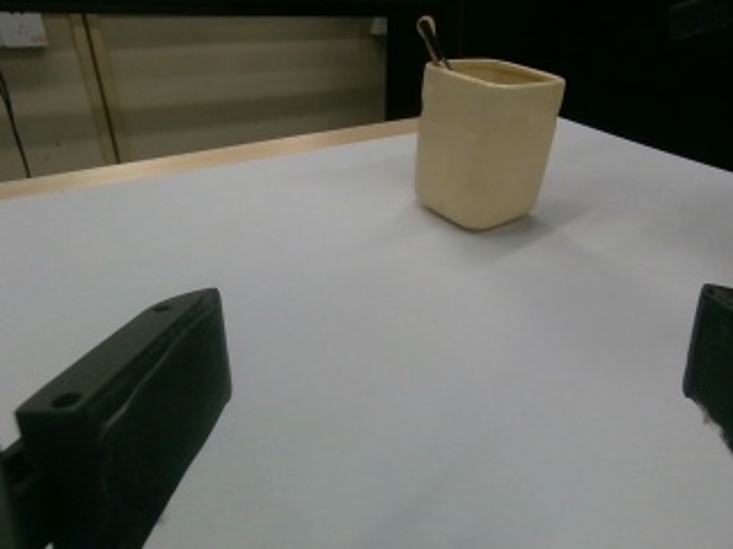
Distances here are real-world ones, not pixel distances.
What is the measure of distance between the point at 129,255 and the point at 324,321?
14.0cm

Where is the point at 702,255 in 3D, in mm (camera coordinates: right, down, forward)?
(261, -15, 364)

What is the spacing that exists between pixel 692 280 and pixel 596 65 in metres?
0.789

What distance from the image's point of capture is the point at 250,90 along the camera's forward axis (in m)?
1.574

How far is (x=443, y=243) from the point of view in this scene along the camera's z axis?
1.173 ft

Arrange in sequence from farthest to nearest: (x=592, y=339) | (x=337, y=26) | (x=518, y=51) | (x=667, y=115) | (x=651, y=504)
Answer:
(x=337, y=26) > (x=518, y=51) > (x=667, y=115) > (x=592, y=339) > (x=651, y=504)

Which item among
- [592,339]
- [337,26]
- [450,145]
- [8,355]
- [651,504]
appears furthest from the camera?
[337,26]

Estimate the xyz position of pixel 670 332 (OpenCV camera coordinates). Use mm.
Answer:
(181, 35, 281)

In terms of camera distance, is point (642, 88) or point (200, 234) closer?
point (200, 234)

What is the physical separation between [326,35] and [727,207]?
1471 mm

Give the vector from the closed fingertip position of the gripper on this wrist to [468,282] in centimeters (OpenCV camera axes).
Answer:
(4.7, -0.2, 20.5)

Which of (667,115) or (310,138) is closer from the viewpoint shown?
(310,138)

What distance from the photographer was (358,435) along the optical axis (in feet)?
0.700

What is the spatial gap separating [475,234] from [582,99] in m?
0.800

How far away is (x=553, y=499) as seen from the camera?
0.189 meters

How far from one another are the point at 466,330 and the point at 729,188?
0.403m

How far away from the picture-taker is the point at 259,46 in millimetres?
1529

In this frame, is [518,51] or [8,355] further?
[518,51]

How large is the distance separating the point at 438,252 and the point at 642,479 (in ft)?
0.629

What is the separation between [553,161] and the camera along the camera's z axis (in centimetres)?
52.6

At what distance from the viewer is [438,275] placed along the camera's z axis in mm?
322

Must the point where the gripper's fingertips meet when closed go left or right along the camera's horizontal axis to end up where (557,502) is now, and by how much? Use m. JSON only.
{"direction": "right", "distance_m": 0.056}

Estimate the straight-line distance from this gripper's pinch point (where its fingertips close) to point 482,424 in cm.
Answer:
12.8

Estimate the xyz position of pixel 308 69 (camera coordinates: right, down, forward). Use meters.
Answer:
(-0.190, -0.676, 1.658)

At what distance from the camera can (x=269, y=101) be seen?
5.335 ft

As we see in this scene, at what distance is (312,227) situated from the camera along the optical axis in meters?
0.370

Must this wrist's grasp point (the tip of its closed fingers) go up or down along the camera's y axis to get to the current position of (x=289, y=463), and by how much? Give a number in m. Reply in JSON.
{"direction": "down", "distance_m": 0.068}
